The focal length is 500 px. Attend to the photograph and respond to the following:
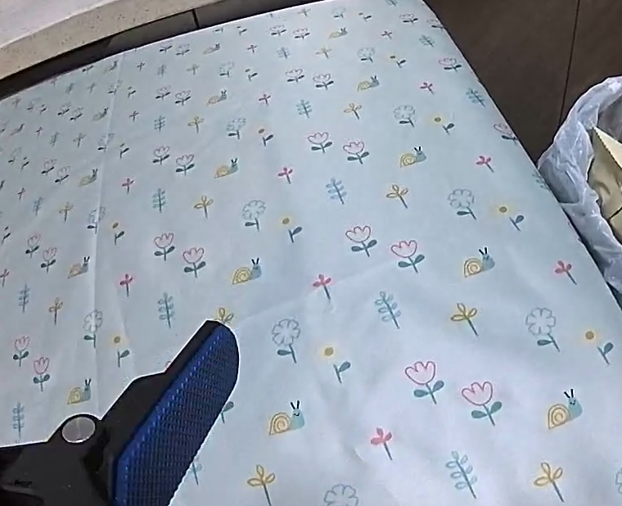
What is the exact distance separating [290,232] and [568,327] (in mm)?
176

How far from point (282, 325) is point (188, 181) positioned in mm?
150

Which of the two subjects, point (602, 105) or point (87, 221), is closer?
point (602, 105)

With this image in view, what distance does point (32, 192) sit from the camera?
0.420m

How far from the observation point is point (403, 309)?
10.65 inches

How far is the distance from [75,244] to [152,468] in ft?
1.056

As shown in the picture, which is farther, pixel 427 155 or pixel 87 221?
pixel 87 221

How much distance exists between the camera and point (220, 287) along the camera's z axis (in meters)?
0.308

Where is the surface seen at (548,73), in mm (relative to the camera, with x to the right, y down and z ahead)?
(349, -266, 655)

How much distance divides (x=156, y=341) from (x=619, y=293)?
274 mm

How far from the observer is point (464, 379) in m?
0.239

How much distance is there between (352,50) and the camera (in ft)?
1.426

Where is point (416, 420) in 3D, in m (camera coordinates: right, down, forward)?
(0.047, 0.083, 0.233)

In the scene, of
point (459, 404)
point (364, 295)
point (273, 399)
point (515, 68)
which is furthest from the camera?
point (515, 68)

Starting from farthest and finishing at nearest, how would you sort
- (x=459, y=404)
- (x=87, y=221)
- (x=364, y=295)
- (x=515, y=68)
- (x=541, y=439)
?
(x=515, y=68) → (x=87, y=221) → (x=364, y=295) → (x=459, y=404) → (x=541, y=439)

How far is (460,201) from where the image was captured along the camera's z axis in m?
0.304

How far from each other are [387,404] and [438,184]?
14.9 cm

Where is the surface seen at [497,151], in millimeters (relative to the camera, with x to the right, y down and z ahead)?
(126, -69, 321)

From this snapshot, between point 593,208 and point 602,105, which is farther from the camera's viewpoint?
point 602,105

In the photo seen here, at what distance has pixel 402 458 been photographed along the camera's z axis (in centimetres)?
22.4

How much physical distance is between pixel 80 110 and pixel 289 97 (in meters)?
0.245

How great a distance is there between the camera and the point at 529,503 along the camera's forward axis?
0.194m

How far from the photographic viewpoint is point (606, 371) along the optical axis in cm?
21.8
